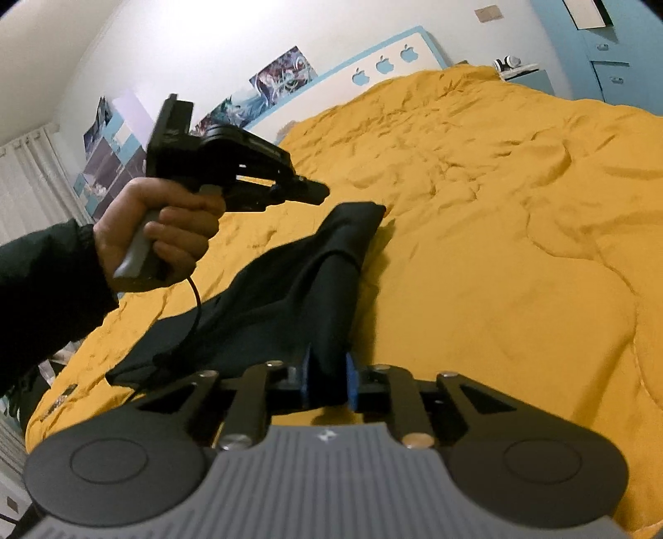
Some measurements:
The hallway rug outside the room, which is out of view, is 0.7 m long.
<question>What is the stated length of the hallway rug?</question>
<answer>0.7 m</answer>
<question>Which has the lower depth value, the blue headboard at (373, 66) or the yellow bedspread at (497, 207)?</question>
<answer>yellow bedspread</answer>
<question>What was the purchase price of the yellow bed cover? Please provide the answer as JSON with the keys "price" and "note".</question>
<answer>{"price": null, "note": "The purchase price cannot be determined from the photograph."}</answer>
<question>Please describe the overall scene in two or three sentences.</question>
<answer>The photograph shows a bedroom in which a bed with a mustard-yellow cover fills much of the view, with a piece of black fabric upon it. A hand in a dark sleeve holds a black and grey device with a pistol-style grip from the left, while the jaws of a gripper occupy the foreground. Behind the bed are a white panel with blue apple shapes, pictures on the wall and blue furniture.</answer>
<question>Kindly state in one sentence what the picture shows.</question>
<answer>The picture shows a gripper positioned at a piece of black fabric on a yellow-covered bed, while a hand at the left holds a black and grey device with a pistol-style grip.</answer>
